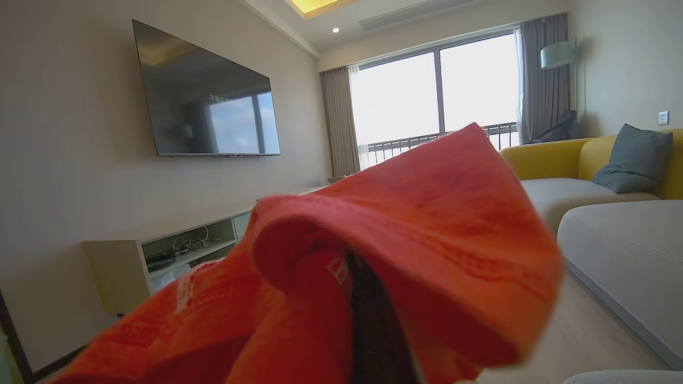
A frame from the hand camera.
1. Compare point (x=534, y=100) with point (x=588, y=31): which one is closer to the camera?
point (x=588, y=31)
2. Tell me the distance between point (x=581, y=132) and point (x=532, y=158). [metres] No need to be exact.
0.8 metres
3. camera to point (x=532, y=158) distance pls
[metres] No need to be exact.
2.2 metres
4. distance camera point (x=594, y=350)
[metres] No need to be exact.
0.8 metres
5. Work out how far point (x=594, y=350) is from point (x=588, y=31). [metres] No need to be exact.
2.8 metres
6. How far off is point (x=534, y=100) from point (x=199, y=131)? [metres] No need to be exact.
3.2 metres
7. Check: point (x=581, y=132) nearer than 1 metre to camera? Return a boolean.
false
